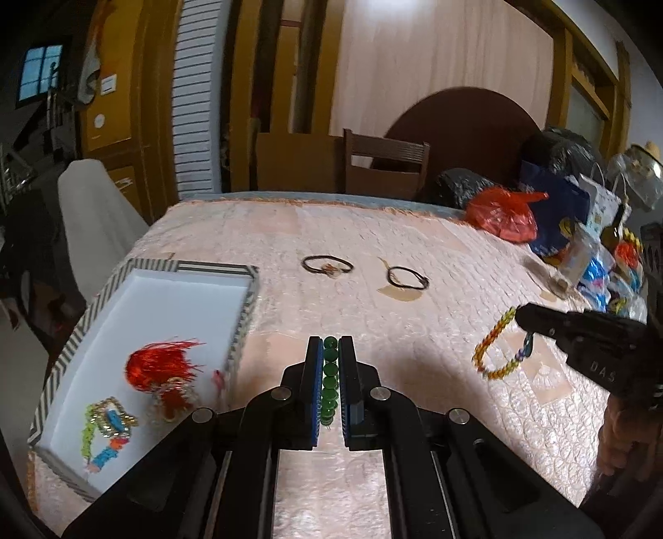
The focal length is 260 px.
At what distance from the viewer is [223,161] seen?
1059mm

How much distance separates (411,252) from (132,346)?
484 mm

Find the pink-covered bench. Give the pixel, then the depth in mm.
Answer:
[414, 332], 314 mm

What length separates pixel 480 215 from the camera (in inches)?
24.20

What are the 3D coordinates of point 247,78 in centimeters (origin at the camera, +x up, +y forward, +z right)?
(80.0, 74.5, -33.9)

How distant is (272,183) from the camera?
1.01m

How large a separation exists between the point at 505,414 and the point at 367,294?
0.827ft

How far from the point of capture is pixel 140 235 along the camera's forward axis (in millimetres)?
747

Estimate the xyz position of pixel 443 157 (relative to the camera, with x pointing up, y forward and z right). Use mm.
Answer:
(602, 1075, 553)

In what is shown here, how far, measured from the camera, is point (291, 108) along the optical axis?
0.87 m

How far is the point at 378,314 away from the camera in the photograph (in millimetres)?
334

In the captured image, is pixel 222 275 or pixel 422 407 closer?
pixel 422 407

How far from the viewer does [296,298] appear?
34.0cm

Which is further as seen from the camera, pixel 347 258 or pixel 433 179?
pixel 433 179

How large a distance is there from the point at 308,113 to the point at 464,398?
1.10m

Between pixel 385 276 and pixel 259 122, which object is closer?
pixel 385 276

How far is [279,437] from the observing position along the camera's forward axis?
66 mm

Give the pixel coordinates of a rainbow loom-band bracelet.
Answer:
[495, 353]

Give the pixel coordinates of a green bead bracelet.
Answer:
[330,373]

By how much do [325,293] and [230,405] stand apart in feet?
0.65
